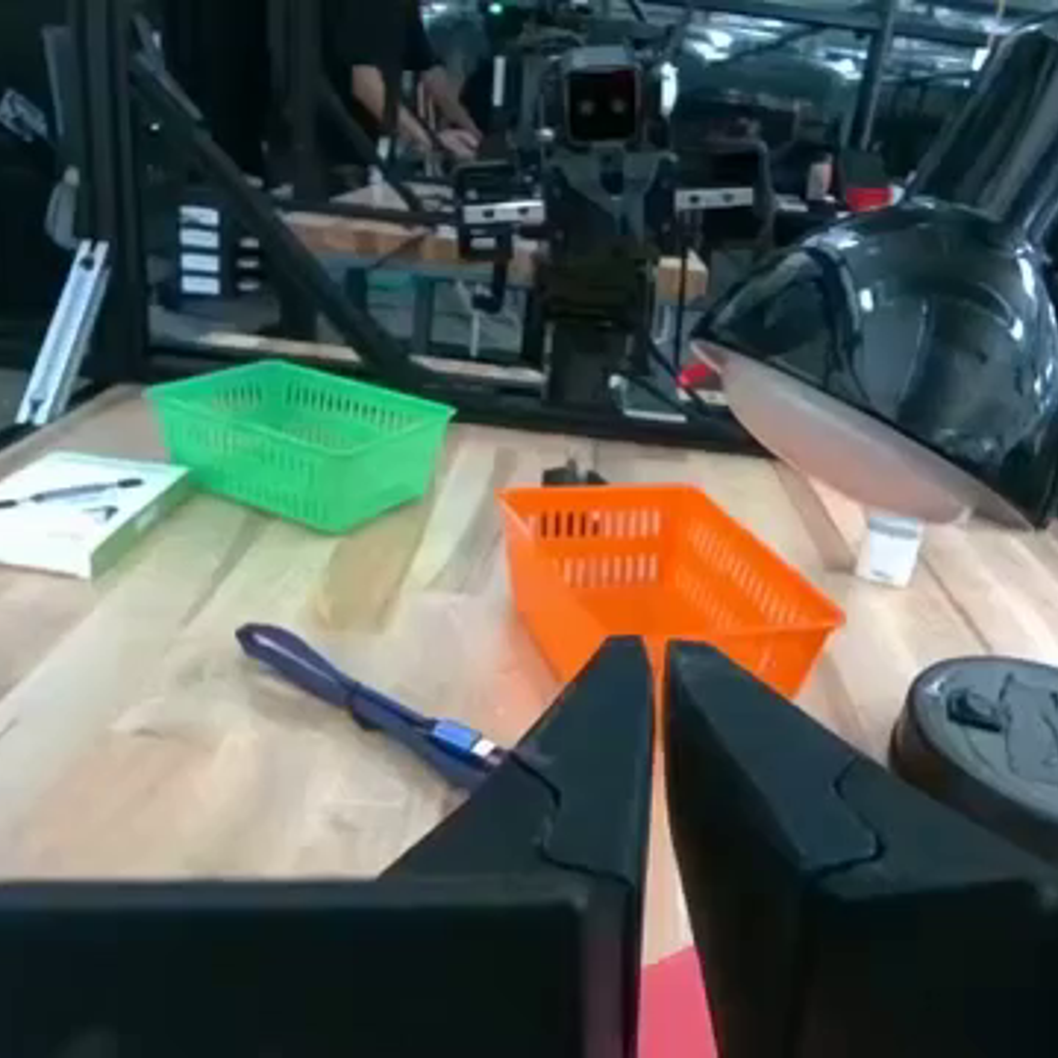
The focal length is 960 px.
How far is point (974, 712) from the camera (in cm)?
39.8
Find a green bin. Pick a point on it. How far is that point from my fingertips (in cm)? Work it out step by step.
Where the fingertips would meet: at (675, 690), depth ~ 10.9 cm
Green bin: at (330, 454), depth ~ 50.6 cm
Ahead = object depth - fingertip depth = 50.6 - 10.9 = 39.7 cm
Right of the fingertips ~ -14.4 cm
Down from the fingertips ~ -5.7 cm
Distance = sqrt(ahead**2 + right**2 + down**2) = sqrt(39.7**2 + (-14.4)**2 + (-5.7)**2) = 42.6 cm
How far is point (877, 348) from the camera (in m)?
0.277
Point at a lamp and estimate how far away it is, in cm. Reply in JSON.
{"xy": [886, 342], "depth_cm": 27.8}
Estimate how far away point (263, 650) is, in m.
0.408
